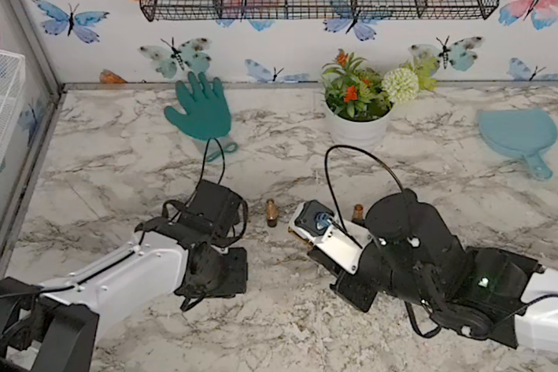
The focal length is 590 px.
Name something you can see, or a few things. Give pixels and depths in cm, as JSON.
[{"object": "green rubber glove", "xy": [205, 116], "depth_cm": 118.9}, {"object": "potted flower plant white pot", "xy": [360, 100], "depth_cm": 100.6}]
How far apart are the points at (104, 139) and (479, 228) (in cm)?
72.0
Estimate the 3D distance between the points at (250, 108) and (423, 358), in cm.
57.9
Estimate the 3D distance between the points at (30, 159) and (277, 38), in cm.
54.6
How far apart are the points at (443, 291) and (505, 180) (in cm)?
56.8
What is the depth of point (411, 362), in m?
0.877
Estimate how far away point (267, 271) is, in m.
0.967
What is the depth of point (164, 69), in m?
1.246
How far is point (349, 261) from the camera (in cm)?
65.9
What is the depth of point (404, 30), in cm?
118.7
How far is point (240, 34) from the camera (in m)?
1.176
